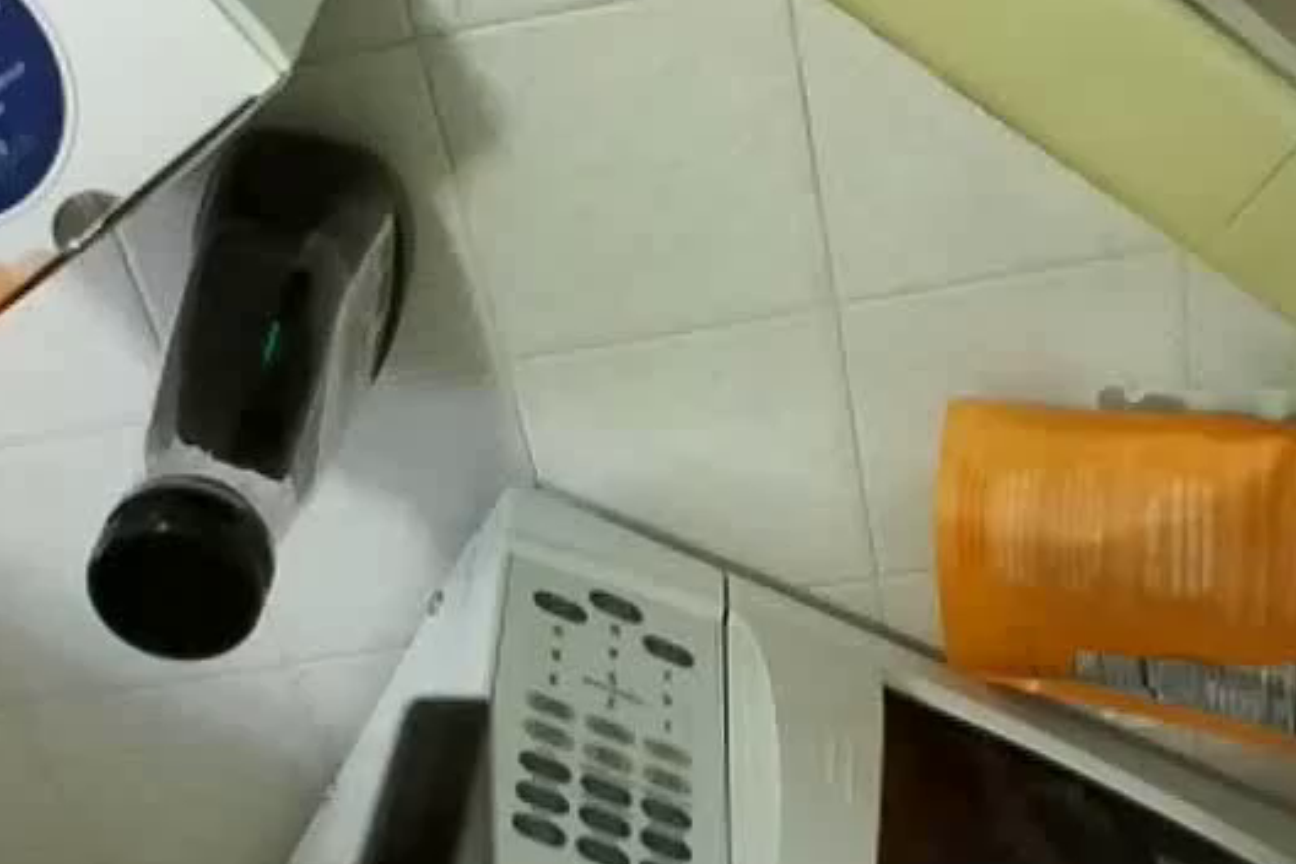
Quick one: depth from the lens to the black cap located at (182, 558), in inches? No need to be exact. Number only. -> 16
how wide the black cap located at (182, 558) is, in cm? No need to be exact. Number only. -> 4
